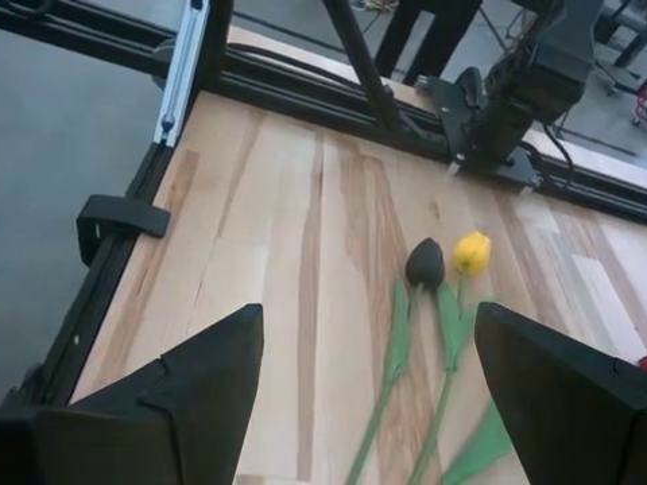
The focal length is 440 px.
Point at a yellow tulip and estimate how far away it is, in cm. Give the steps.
Pixel: (471, 252)
Edge pixels: (466, 274), (478, 231)
Apparent size = √((478 - 466)² + (274 - 231)²) = 45 px
Actual size ≈ 4.3 cm
Depth = focal length · actual size / apparent size = 440 · 4.3 / 45 = 42.0 cm
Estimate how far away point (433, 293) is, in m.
0.390
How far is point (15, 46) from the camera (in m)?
1.695
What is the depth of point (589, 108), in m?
3.492
